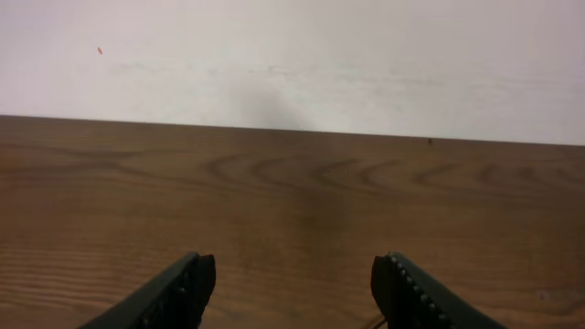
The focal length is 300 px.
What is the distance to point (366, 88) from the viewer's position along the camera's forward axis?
525 millimetres

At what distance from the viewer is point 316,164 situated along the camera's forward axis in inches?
22.58

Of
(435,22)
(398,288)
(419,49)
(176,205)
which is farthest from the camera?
(176,205)

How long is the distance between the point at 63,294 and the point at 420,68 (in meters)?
0.64

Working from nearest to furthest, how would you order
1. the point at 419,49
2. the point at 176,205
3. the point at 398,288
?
the point at 398,288 < the point at 419,49 < the point at 176,205

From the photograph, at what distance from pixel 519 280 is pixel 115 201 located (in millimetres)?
678

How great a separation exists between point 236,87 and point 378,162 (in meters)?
0.31

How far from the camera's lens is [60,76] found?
1.714 feet

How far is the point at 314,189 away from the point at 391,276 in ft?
1.48

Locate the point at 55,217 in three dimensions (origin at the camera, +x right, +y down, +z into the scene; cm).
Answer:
(-39.7, 8.8, 48.7)

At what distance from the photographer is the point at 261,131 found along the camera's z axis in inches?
24.16

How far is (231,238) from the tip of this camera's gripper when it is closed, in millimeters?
409

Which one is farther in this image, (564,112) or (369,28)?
(564,112)

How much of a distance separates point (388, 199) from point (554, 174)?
35.7cm

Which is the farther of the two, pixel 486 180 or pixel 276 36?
pixel 486 180

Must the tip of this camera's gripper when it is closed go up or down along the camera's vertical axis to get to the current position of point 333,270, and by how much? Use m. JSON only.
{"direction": "down", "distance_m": 0.131}

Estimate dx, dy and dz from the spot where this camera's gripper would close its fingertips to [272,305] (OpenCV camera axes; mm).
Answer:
(-31, 170, 333)

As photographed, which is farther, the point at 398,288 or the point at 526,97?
the point at 526,97

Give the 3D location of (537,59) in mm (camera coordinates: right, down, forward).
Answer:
(388, -168, 470)

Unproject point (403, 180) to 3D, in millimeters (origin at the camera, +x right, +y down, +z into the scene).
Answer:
(207, 30, 563)

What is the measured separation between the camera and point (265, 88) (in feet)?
1.74

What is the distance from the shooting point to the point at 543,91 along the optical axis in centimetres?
52.1

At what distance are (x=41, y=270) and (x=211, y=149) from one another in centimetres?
32.0

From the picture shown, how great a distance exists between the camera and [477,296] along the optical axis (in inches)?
17.67

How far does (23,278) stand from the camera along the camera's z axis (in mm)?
432

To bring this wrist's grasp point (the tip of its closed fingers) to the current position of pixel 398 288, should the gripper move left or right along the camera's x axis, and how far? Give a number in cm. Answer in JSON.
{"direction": "right", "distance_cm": 3.1}

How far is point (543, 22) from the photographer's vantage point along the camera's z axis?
0.42 m
